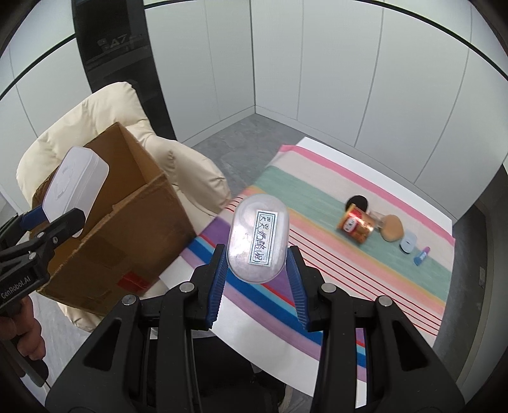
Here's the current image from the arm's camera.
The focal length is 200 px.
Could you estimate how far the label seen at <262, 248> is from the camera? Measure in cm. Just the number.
11.8

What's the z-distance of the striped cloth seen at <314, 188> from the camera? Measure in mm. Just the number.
435

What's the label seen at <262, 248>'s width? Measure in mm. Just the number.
13

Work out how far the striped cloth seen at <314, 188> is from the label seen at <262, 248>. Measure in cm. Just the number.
34.9

